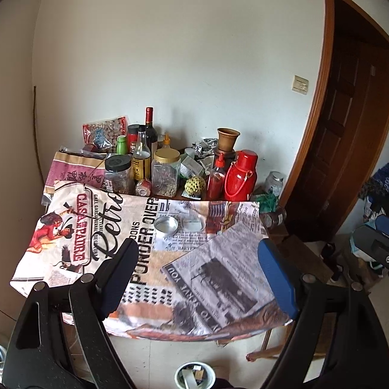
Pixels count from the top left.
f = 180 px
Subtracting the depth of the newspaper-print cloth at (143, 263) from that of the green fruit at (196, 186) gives 0.215 meters.
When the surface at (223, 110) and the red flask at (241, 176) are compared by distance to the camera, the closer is the red flask at (241, 176).
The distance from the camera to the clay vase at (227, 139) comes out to 0.622 meters.
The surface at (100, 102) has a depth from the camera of 0.714 meters.
